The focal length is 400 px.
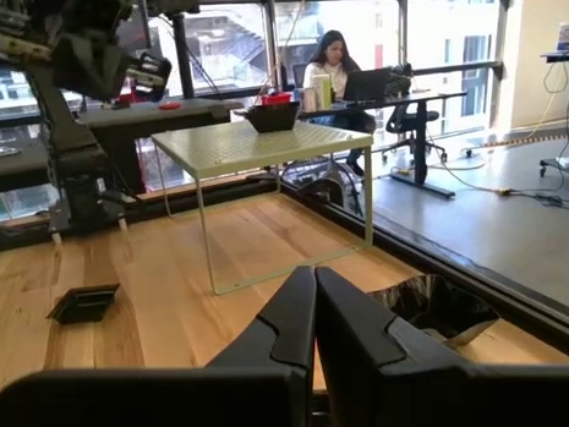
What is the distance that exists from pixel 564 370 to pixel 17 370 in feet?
1.47

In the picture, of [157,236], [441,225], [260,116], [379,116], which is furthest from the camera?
[379,116]

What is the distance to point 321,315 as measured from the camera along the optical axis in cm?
8.7

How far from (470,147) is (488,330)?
4.40 m

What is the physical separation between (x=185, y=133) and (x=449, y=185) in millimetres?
3161

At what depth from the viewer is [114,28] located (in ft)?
1.46

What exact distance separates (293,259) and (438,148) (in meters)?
3.85

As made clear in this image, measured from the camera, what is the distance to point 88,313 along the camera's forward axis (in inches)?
17.14

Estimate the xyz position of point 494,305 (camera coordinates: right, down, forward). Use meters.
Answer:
(0.201, 0.088, 0.380)

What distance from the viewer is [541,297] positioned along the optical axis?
184.5 centimetres

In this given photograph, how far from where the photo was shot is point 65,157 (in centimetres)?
63.2

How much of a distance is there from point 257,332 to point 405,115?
377.5 cm

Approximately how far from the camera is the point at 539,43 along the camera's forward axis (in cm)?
454.3

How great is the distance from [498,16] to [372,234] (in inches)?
210.33

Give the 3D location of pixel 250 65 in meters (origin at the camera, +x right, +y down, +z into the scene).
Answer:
(-0.329, -1.410, 3.784)

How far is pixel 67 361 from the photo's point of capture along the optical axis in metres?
0.37

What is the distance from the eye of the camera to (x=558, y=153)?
3.94 m

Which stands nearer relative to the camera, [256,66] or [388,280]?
[388,280]

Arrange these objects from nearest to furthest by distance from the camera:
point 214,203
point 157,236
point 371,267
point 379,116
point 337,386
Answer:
point 337,386 → point 371,267 → point 157,236 → point 214,203 → point 379,116

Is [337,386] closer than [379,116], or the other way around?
[337,386]

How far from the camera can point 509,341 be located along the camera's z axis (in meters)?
0.34

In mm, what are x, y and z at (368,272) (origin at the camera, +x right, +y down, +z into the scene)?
(101, 71, 480)
